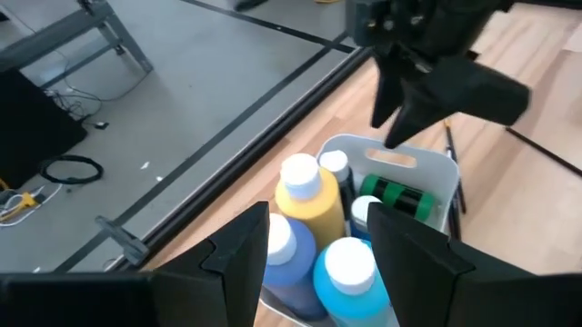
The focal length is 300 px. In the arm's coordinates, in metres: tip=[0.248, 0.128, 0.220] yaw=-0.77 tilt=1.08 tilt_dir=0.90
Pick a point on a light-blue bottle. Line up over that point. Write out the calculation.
Light-blue bottle: at (350, 276)
Where the gripper would land: (337, 289)
Error right in the picture ≈ 0.009 m
Error up in the picture ≈ 0.004 m
Picture right, in the arm's axes = (cos(yaw), sin(yaw)) = (cos(-0.77), sin(-0.77)) = (0.718, -0.696)
Picture up, in the arm's axes = (-sin(yaw), cos(yaw)) = (0.696, 0.718)
Move = error right * picture right + error up * picture up = 0.009 * (0.718, -0.696) + 0.004 * (0.696, 0.718) = (0.009, -0.003) m
Target = tip + move = (0.248, 0.128) + (0.009, -0.003) = (0.257, 0.125) m
Distance to move = sqrt(0.009^2 + (-0.003)^2) = 0.009 m
Lined up before moving (within 0.02 m)? 0.009 < 0.02, so yes
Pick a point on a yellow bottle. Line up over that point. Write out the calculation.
Yellow bottle: at (309, 204)
Where the gripper would land: (337, 289)
Error right in the picture ≈ -0.014 m
Error up in the picture ≈ 0.062 m
Picture right, in the arm's axes = (cos(yaw), sin(yaw)) = (cos(-0.77), sin(-0.77)) = (0.718, -0.696)
Picture up, in the arm's axes = (-sin(yaw), cos(yaw)) = (0.696, 0.718)
Move = error right * picture right + error up * picture up = -0.014 * (0.718, -0.696) + 0.062 * (0.696, 0.718) = (0.033, 0.054) m
Target = tip + move = (0.248, 0.128) + (0.033, 0.054) = (0.281, 0.182) m
Distance to move = sqrt(0.033^2 + 0.054^2) = 0.063 m
Lined up before moving (within 0.02 m)? 0.063 >= 0.02, so no
